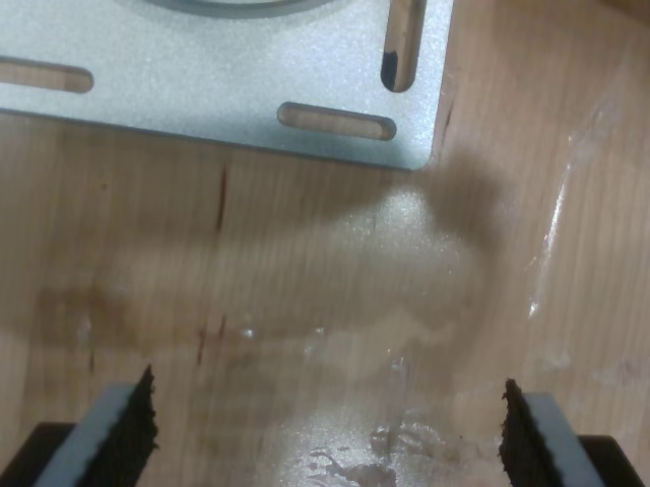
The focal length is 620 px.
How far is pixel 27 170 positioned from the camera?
0.488 feet

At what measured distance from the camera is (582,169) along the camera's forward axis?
0.169m

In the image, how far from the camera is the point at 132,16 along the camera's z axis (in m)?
0.143

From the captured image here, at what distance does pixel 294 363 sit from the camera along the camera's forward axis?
16.5 centimetres

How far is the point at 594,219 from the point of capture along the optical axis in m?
0.171

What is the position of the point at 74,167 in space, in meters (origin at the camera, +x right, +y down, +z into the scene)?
(-0.062, -0.018, 0.150)

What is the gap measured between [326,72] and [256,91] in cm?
1.8

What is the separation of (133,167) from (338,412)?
8.3cm

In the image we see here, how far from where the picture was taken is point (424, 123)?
0.511 feet

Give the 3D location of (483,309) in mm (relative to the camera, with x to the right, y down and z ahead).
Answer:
(42, 19, 170)

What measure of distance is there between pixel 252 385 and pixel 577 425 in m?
0.093

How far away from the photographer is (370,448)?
6.69 inches

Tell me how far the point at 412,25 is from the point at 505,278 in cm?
7.1

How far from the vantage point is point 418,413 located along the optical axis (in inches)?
6.71

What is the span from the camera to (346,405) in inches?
6.60

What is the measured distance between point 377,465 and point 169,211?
3.48 inches

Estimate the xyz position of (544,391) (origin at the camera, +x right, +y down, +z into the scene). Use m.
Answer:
(0.060, 0.042, 0.175)

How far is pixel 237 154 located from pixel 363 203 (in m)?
0.035
